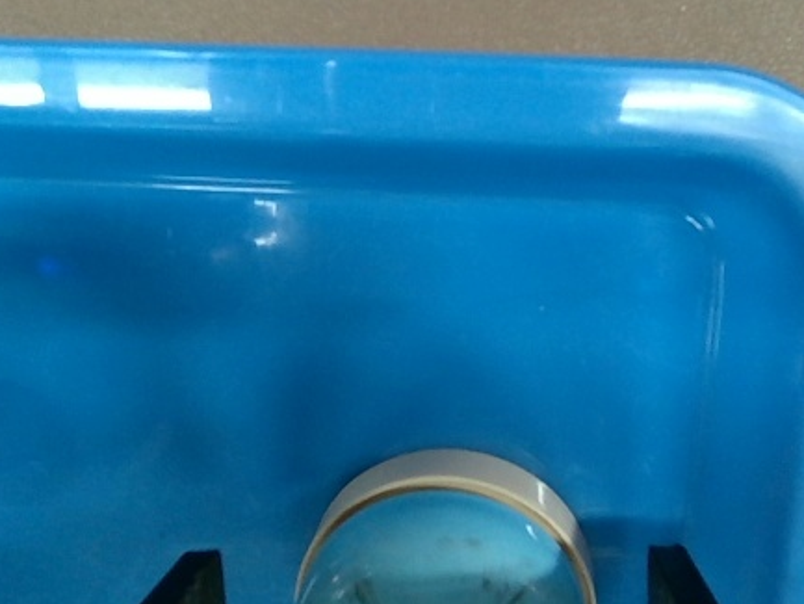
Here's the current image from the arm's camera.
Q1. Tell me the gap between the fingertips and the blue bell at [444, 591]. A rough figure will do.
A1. 4 centimetres.

